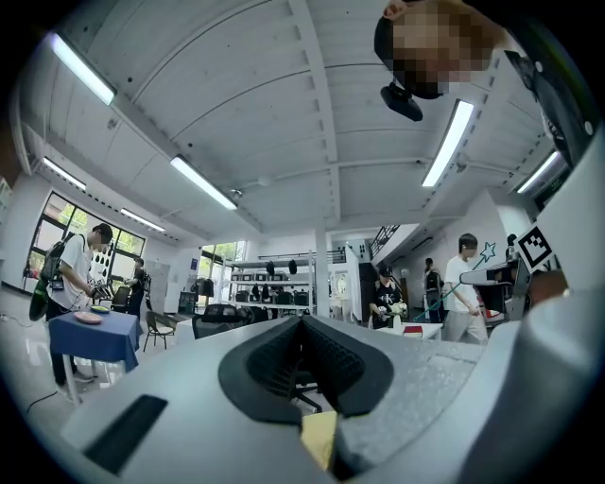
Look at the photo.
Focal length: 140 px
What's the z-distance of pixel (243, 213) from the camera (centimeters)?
284.3 cm

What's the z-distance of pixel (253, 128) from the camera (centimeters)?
131.8 cm

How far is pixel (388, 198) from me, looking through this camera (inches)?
97.5 in

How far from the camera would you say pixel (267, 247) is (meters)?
6.144 m

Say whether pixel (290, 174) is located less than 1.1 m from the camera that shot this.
no

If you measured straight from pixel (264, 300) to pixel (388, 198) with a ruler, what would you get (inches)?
123.7 in

